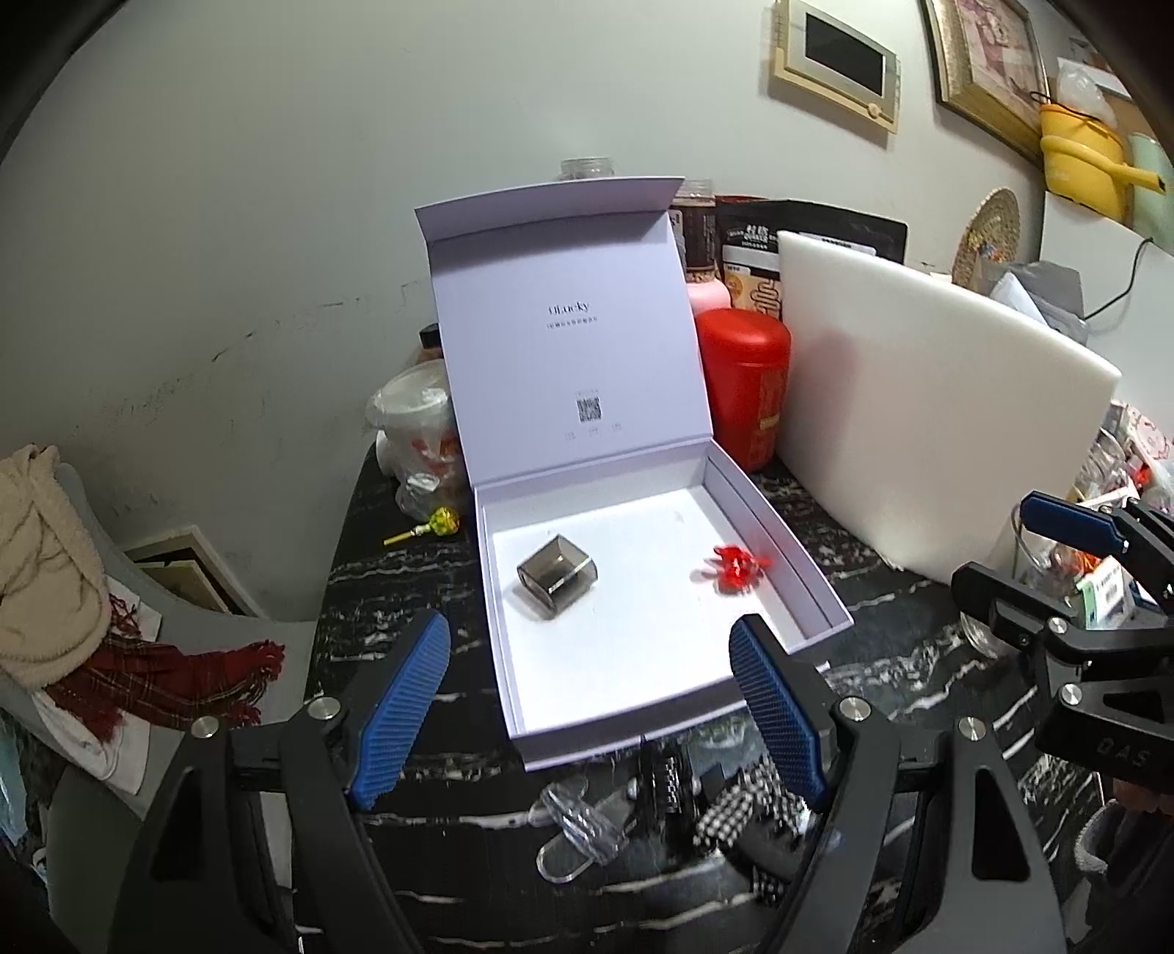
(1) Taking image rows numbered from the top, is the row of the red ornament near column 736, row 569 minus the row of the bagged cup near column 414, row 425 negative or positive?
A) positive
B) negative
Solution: A
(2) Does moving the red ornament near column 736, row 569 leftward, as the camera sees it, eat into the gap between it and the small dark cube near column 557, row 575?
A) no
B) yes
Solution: B
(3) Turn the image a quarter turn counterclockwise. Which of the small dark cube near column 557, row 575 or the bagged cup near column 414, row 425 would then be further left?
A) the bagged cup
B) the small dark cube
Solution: A
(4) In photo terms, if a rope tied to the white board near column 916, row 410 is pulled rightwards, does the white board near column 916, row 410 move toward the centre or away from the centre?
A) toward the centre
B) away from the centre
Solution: B
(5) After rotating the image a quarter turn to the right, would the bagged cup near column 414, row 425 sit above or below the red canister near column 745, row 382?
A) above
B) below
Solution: A
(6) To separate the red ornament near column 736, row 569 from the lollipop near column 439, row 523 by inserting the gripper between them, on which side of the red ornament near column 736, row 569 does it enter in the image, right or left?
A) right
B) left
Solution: B
